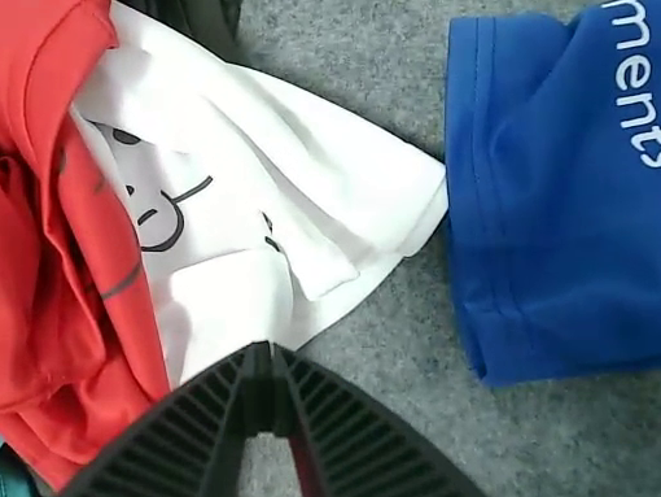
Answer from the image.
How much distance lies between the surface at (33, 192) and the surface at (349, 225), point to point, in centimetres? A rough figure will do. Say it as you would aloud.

twelve centimetres

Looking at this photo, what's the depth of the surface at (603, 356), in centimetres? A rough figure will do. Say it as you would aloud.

twenty-one centimetres

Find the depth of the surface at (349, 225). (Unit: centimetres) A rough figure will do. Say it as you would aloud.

twenty-two centimetres

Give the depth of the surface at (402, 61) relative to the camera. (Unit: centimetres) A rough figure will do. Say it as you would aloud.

twenty-six centimetres

